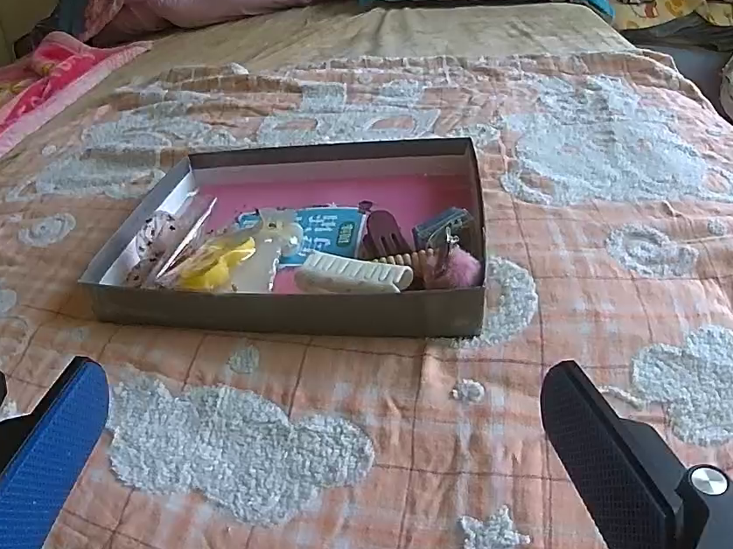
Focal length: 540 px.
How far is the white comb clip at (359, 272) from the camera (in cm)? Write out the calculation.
True size ≈ 7.7 cm
Edges: (296, 272), (413, 272)
Apparent size = 413 - 296 = 117 px
Depth = focal length · true size / apparent size = 540 · 7.7 / 117 = 35.5 cm
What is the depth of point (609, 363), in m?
0.294
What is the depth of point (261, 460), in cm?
28.7
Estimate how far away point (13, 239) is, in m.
0.538
